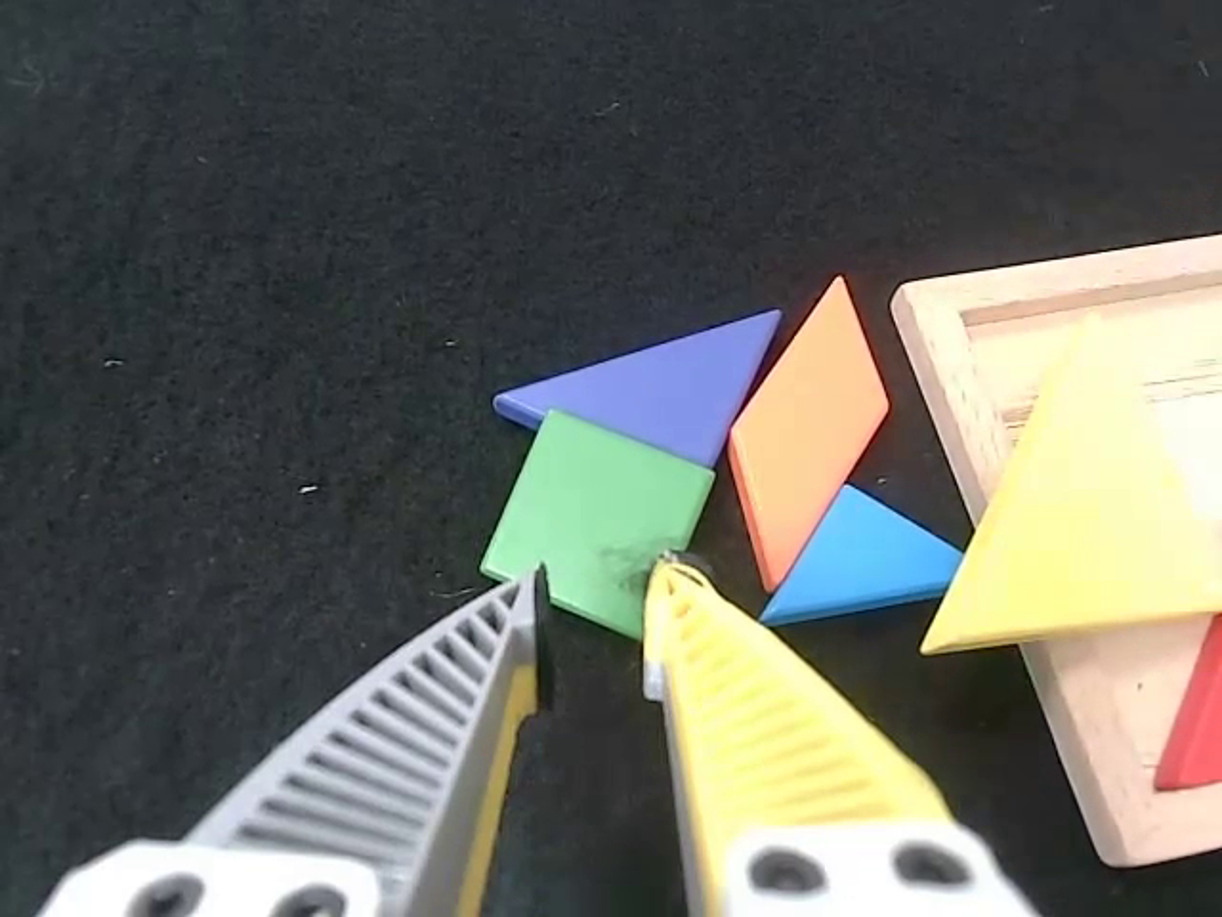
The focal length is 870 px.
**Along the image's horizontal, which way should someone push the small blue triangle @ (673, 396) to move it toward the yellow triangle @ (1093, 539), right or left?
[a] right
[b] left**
a

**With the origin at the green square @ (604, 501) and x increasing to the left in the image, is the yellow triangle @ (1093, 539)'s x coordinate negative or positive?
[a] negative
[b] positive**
a

